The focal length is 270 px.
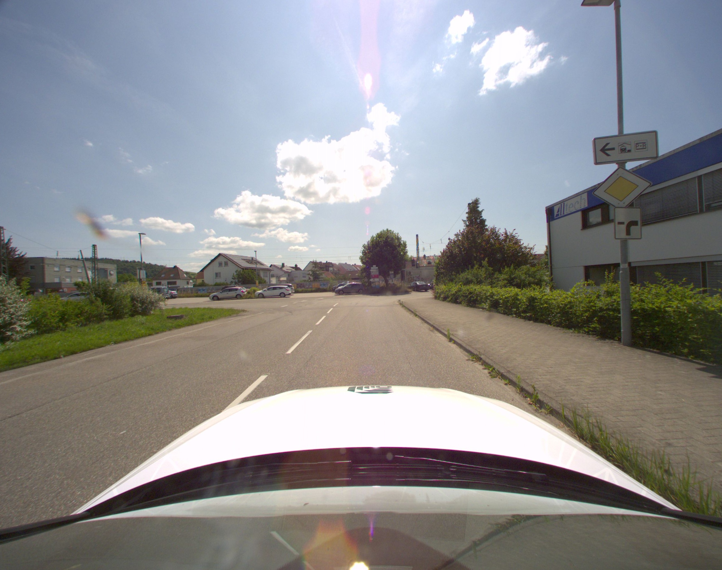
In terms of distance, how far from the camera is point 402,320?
10.9 meters

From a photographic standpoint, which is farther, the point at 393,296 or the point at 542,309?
the point at 393,296

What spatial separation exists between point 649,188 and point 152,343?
43.3 feet

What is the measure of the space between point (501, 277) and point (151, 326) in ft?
58.5

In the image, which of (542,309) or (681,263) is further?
(681,263)

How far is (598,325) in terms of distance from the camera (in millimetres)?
5899

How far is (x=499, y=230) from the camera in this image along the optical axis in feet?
62.9

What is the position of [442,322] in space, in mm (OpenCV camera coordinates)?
(2586, 1326, 9166)

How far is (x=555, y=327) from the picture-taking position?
6.96 metres

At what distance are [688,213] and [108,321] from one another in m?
26.0

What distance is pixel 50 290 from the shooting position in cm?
1213

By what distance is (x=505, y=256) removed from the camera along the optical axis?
58.4ft

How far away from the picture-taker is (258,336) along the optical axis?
868 centimetres

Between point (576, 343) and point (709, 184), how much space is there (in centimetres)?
918

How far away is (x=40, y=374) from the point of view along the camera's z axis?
5.72m

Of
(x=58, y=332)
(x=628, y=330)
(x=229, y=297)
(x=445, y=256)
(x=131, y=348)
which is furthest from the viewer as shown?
(x=229, y=297)

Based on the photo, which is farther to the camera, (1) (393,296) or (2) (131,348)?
(1) (393,296)

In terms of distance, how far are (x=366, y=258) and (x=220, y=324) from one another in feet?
93.7

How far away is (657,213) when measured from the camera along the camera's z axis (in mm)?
10657

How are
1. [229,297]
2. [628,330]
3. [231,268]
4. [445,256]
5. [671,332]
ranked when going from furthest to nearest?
[231,268], [229,297], [445,256], [628,330], [671,332]

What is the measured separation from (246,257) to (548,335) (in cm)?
7970

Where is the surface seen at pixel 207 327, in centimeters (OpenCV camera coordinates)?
(-710, 193, 1210)

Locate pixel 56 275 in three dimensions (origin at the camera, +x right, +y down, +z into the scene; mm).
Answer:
(-77782, -1817, 67787)
